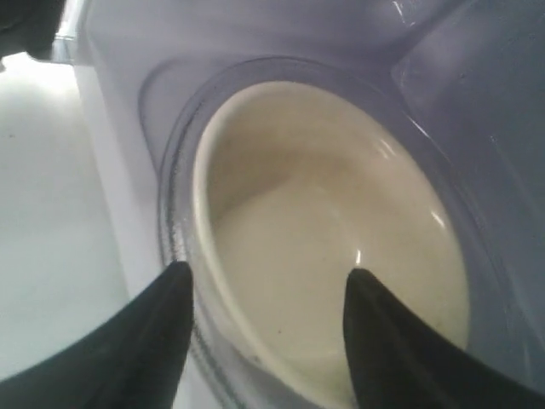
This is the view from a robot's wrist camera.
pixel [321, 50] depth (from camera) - 31 cm
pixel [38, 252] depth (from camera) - 19 cm
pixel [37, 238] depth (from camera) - 19 cm
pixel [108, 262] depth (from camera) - 21 cm
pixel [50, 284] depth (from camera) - 19 cm
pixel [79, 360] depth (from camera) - 7 cm
